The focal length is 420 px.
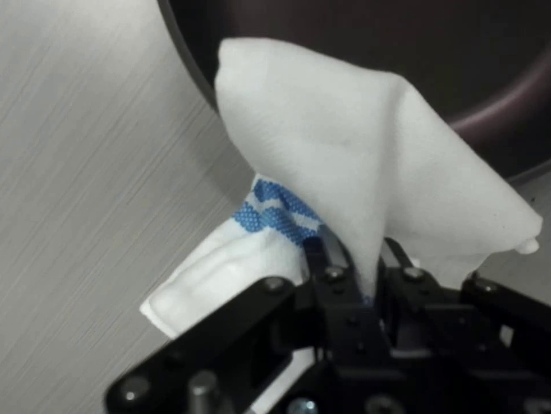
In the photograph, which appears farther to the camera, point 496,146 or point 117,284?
point 117,284

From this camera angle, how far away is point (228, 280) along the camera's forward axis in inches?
7.12

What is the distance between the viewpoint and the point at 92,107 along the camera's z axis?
0.301m

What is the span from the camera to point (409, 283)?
0.127m

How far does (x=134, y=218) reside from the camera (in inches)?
12.82

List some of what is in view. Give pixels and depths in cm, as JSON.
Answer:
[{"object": "dish cloth", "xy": [315, 115], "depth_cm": 14.9}]

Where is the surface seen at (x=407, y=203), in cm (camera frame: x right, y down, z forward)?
(5.0, -0.1, 16.1)

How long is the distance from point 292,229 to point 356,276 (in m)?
0.043

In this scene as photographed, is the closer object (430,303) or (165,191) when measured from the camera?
(430,303)

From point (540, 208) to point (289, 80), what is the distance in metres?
0.275

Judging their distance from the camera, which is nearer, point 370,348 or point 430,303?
point 370,348

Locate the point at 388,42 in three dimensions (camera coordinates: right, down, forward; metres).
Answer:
(0.076, -0.110, 0.283)

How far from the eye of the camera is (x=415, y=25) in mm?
280

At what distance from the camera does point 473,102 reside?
292mm

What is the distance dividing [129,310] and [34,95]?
18.1cm

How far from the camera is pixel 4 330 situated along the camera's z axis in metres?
0.355

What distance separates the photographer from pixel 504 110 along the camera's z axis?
28.7cm

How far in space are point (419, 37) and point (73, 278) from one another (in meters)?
0.316
